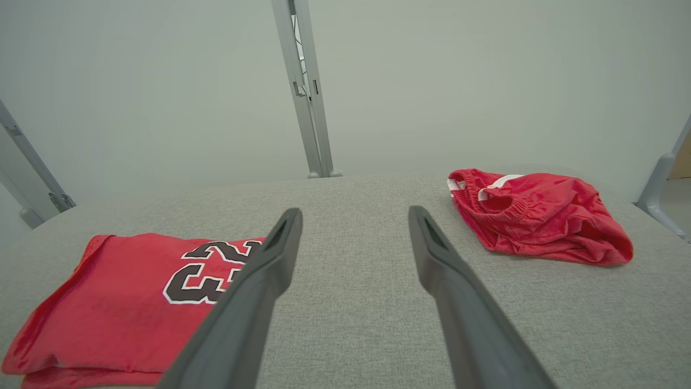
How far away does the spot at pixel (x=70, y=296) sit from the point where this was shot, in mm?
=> ~252 mm
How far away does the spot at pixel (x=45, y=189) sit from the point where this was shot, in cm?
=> ~98.2 cm
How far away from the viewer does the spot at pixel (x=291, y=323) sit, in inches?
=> ~9.8 in
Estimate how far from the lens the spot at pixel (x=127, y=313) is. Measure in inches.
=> ~9.6 in
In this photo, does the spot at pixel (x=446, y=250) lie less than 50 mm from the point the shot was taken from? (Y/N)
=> N
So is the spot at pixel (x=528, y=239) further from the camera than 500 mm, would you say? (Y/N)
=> N
